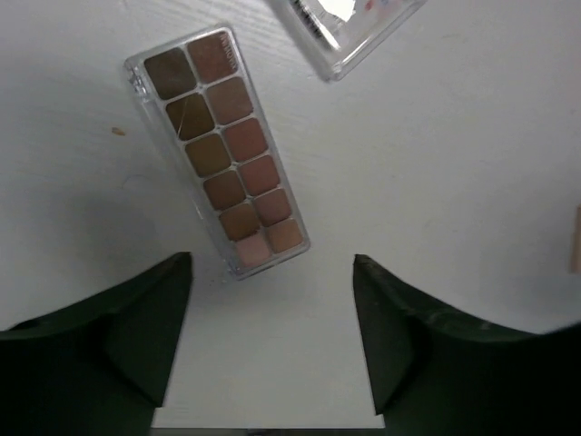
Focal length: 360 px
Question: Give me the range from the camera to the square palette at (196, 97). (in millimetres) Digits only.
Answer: 173

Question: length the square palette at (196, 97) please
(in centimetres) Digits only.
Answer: 13.4

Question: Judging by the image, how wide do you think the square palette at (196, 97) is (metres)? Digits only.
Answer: 0.053

